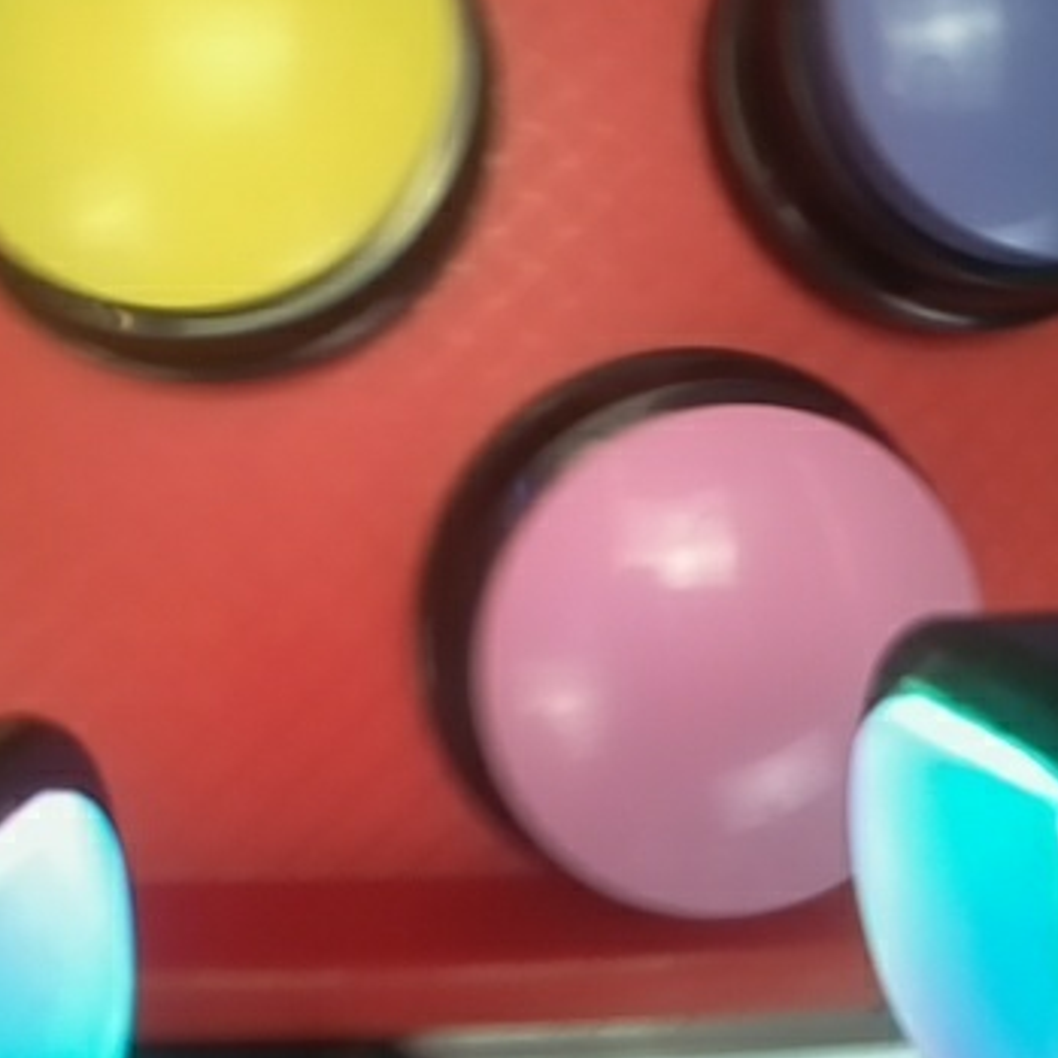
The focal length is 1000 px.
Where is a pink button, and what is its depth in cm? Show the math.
Position in the image: (692, 601)
Endpoints: (572, 874), (805, 381)
Span in the image = sqrt((805 - 572)^2 + (874 - 381)^2) = 545 px
Physical span: about 7.6 cm
Depth = focal length * physical span / span in the image = 1000 * 7.6 / 545 = 13.9 cm
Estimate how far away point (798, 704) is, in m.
0.135
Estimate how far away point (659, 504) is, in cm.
13.4
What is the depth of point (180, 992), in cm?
14.5
